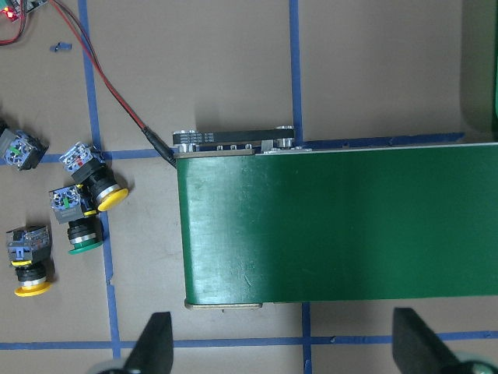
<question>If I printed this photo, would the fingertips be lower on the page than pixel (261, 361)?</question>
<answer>No.</answer>
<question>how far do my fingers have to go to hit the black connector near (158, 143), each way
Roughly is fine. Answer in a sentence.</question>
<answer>Using the gripper's own axes, the move from the fingertips to the black connector near (158, 143) is 5 in left, 3 in up and 11 in forward.</answer>
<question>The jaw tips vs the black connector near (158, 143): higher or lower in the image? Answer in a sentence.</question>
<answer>In the image, the jaw tips appear lower than the black connector near (158, 143).</answer>
